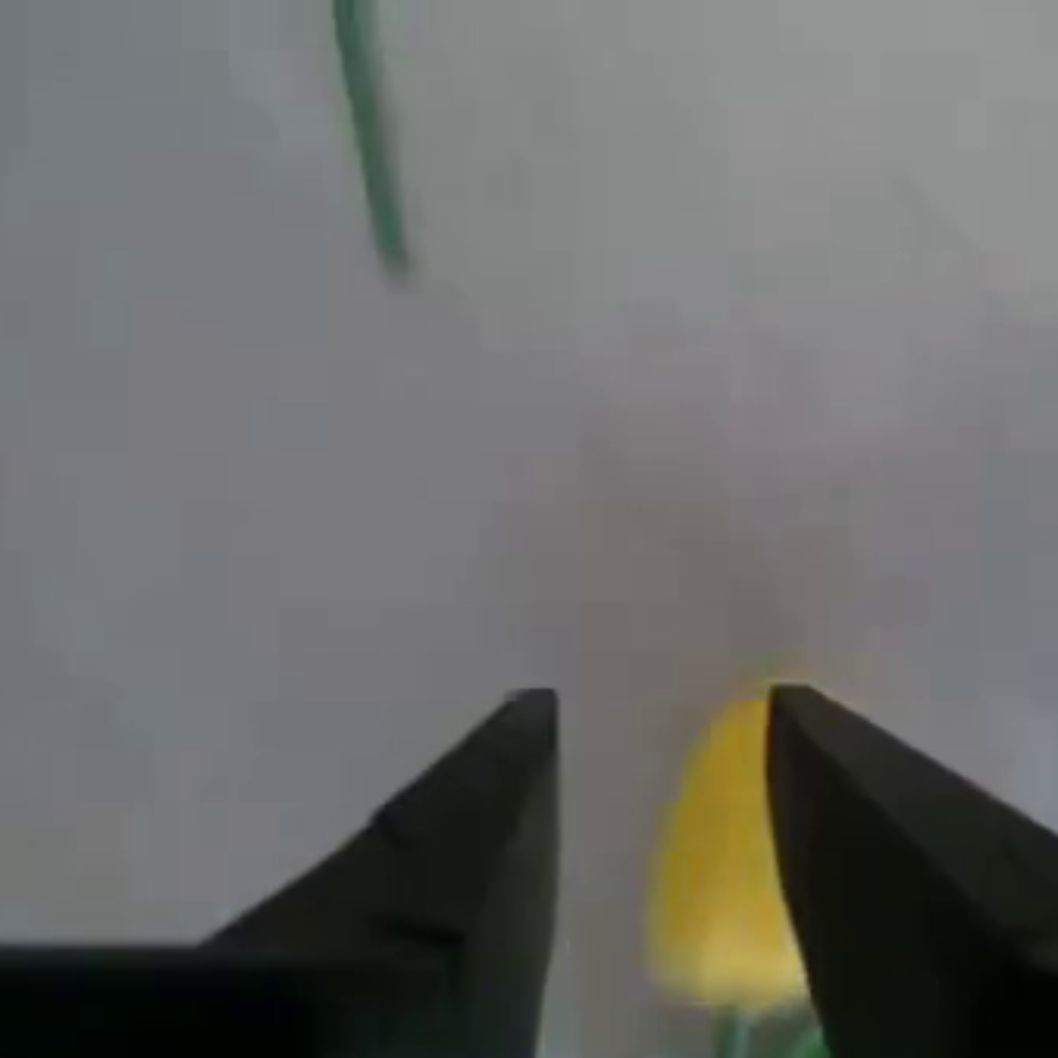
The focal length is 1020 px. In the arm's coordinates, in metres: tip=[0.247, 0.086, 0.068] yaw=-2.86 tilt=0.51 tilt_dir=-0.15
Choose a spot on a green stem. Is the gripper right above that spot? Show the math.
Green stem: pixel (737, 1031)
Spot straight below the gripper: (838, 603)
Gap right in the image ≈ -0.016 m
Gap up in the image ≈ -0.087 m
Image right, in the arm's axes = (cos(yaw), sin(yaw)) = (cos(-2.86), sin(-2.86)) = (-0.961, -0.278)
Image up, in the arm's axes = (-sin(yaw), cos(yaw)) = (0.278, -0.961)
Move = gap right · image right + gap up · image up = -0.016 · (-0.961, -0.278) + (-0.087) · (0.278, -0.961) = (-0.009, 0.088) m
Goal = tip + move = (0.247, 0.086) + (-0.009, 0.088) = (0.238, 0.174) m
Length of the move = √((-0.009)² + 0.088²) = 0.088 m
Lined up (within 0.02 m)? 0.088 ≥ 0.02, so no
